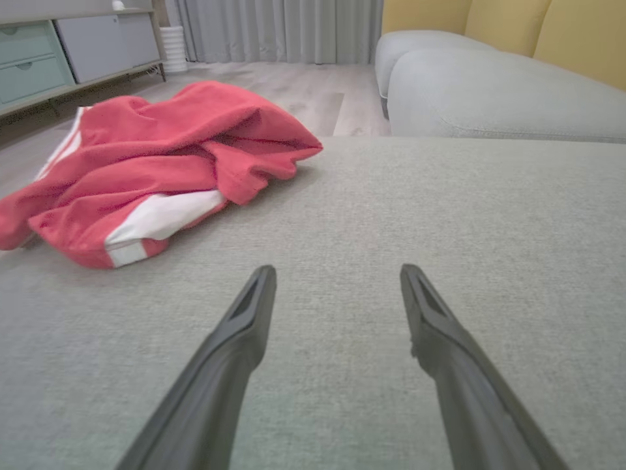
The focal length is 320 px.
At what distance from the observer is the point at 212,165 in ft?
0.839

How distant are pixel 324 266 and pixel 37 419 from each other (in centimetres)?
15.6

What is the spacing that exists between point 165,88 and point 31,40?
3.005 feet

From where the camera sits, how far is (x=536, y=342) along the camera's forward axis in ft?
0.481

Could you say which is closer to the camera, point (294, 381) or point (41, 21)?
point (294, 381)

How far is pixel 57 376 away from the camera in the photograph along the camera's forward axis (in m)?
0.156

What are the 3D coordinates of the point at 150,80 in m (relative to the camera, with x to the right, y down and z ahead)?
(-1.327, -1.263, 2.729)

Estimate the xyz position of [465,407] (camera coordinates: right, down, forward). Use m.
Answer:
(0.030, 0.034, 0.059)

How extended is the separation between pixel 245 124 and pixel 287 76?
282.6 centimetres

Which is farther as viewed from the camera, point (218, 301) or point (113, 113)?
point (113, 113)

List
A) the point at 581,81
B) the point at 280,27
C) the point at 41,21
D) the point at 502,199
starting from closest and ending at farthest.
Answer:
the point at 502,199
the point at 581,81
the point at 41,21
the point at 280,27

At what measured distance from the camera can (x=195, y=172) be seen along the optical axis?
246mm

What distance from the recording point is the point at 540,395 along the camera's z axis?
12.8cm

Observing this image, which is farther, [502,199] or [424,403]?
[502,199]

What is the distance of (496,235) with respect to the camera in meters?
0.209

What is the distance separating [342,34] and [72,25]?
2.358m

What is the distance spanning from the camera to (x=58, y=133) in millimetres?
1693

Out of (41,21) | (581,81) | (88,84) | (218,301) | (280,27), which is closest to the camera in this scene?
(218,301)

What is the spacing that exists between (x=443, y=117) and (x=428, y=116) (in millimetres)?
61

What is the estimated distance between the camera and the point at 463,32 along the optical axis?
232.7 centimetres

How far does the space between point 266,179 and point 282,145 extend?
0.046 m

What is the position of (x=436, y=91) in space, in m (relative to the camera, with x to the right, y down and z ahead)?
(0.292, -0.340, 0.743)

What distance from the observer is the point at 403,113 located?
3.200 ft
